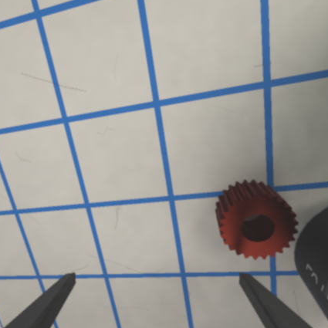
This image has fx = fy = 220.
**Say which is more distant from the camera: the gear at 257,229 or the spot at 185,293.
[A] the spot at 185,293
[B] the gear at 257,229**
[A] the spot at 185,293

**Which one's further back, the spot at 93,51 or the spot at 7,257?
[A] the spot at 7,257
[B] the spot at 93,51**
[A] the spot at 7,257

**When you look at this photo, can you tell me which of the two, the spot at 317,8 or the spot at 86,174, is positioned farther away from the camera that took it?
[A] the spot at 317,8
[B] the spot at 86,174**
[B] the spot at 86,174

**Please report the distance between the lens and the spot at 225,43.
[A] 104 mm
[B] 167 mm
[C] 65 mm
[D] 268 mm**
[A] 104 mm

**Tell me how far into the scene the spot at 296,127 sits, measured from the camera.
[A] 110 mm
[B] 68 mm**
[A] 110 mm

